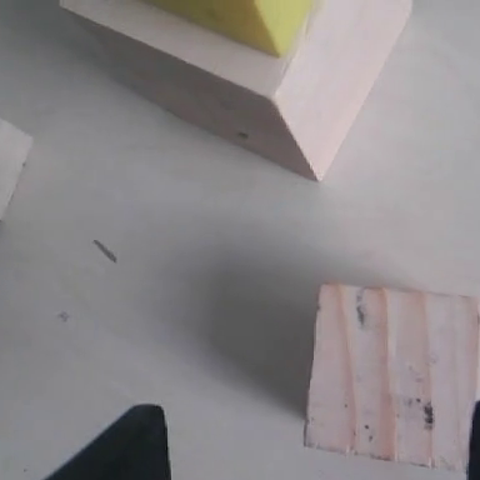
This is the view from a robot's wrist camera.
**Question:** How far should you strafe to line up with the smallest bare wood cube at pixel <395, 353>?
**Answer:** right: 2.4 cm

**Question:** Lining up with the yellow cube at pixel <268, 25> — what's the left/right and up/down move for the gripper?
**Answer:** left: 1.2 cm; up: 7.8 cm

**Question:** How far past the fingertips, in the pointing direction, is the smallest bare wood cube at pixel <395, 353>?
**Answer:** 6.5 cm

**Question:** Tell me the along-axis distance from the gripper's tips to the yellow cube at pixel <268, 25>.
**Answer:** 7.3 cm

